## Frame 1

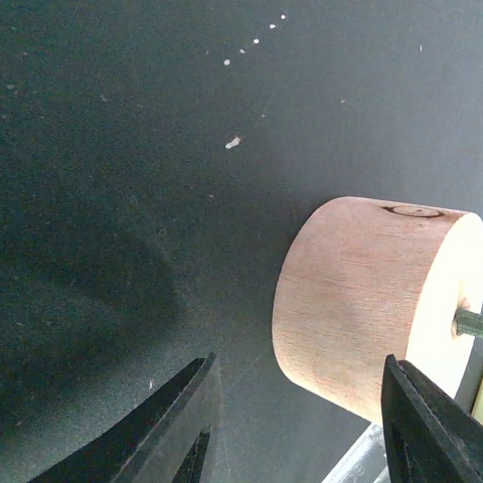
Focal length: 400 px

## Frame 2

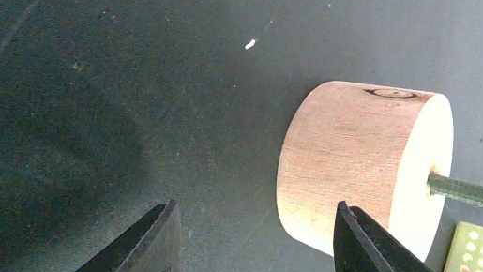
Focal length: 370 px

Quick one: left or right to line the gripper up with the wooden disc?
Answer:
right
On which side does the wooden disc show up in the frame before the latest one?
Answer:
right
